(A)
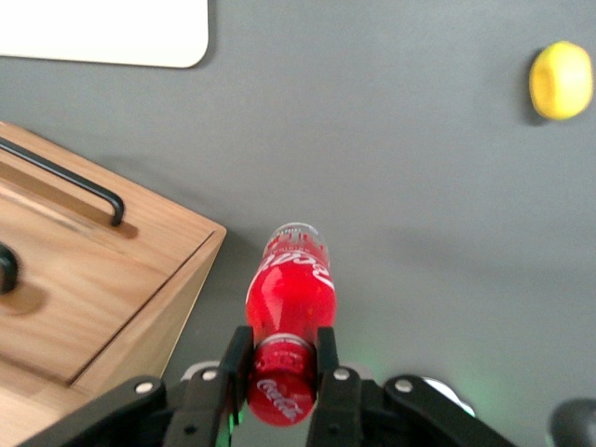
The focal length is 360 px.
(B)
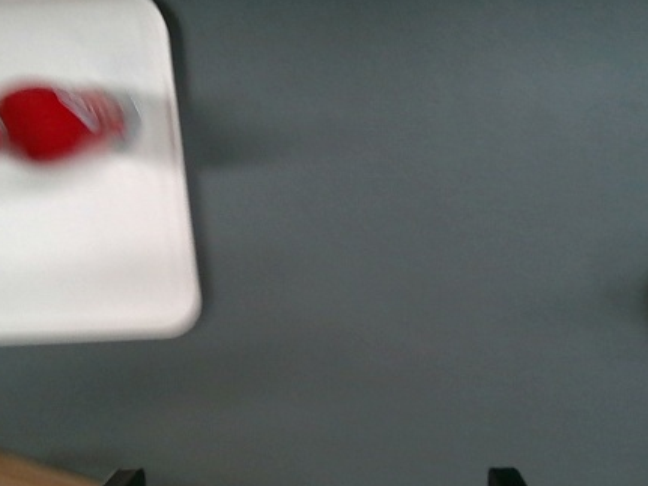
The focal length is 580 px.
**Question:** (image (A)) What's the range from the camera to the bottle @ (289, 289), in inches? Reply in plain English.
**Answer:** Estimated at 7 inches.

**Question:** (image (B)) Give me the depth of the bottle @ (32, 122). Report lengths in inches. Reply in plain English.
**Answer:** The depth is 13 inches.

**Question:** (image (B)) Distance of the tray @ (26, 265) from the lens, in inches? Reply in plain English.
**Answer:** 19 inches from the camera.

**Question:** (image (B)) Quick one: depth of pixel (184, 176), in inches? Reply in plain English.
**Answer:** That's 18 inches.

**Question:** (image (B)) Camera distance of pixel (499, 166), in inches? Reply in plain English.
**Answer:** That's 18 inches.

